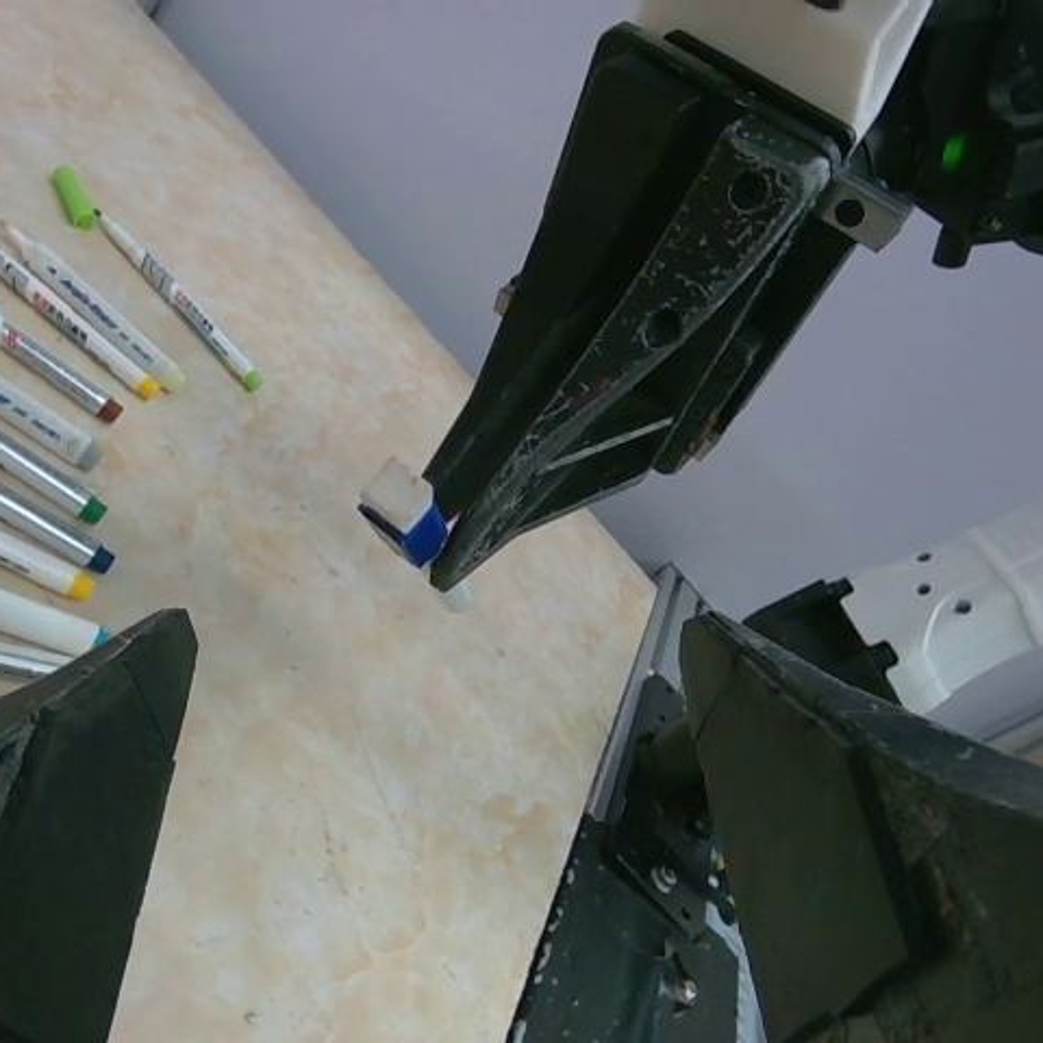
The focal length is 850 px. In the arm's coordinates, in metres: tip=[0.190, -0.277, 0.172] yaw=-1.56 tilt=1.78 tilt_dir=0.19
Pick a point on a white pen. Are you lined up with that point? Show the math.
White pen: pixel (133, 250)
Where the gripper would land if it went straight down: (48, 988)
Gap right in the image: about -0.110 m, after correcting for the viewing angle (in raw pixels, the point is right of the landing spot)
Gap up in the image: about 0.359 m
Image right, in the arm's axes = (cos(yaw), sin(yaw)) = (cos(-1.56), sin(-1.56)) = (0.011, -1.000)
Image up, in the arm's axes = (-sin(yaw), cos(yaw)) = (1.000, 0.011)
Move = gap right * image right + gap up * image up = -0.110 * (0.011, -1.000) + 0.359 * (1.000, 0.011) = (0.358, 0.114) m
Target = tip + move = (0.190, -0.277) + (0.358, 0.114) = (0.548, -0.163) m
Length of the move = sqrt(0.358^2 + 0.114^2) = 0.376 m
Lined up (within 0.02 m)? 0.376 >= 0.02, so no
